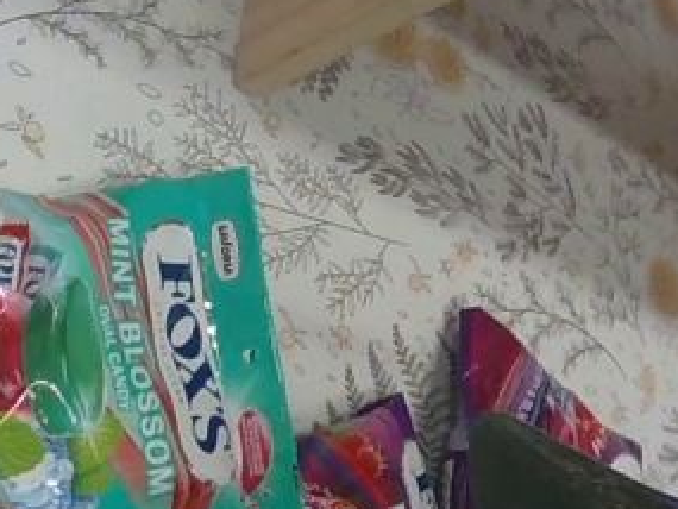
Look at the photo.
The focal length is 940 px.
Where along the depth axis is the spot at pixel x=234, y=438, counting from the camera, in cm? 34.3 cm
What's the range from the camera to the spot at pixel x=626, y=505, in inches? 4.1 in
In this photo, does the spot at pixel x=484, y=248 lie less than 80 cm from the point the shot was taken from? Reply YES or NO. YES
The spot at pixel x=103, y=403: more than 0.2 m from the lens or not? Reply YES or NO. YES
